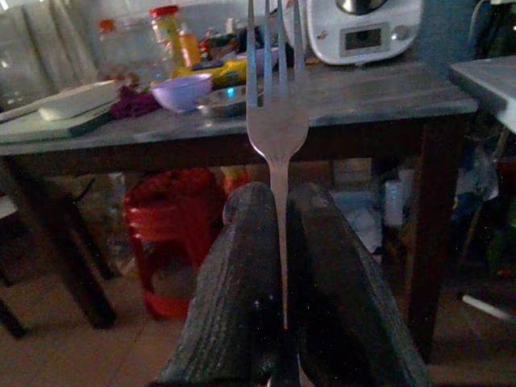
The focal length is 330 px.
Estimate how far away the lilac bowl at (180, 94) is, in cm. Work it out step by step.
Physical size ≈ 12.2 cm
Edge pixels: (157, 99), (211, 88)
Size in the image = √((211 − 157)² + (99 − 88)²) = 55 px
Depth = focal length × physical size / size in the image = 330 × 12.2 / 55 = 73.2 cm
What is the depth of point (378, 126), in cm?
53.3
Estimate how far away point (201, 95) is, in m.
0.714
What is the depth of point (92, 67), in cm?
129.4
